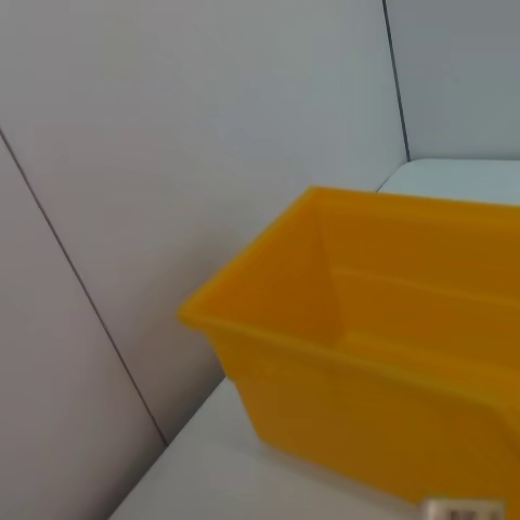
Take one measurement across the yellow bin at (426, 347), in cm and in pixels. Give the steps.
Real span ≈ 16.8 cm
Edges: (404, 497), (431, 200)
Span in the image = √((431 - 404)² + (497 - 200)²) = 298 px
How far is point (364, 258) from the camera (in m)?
0.436
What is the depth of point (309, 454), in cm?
39.7
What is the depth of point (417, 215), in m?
0.395
